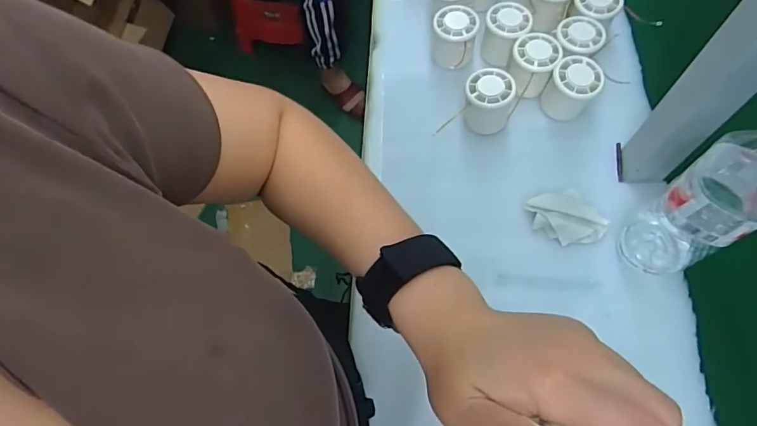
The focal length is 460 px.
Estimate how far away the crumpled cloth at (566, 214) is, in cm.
49.8
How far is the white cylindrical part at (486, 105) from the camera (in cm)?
53.9
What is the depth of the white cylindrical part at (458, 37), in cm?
58.2
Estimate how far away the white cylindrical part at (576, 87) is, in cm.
54.3
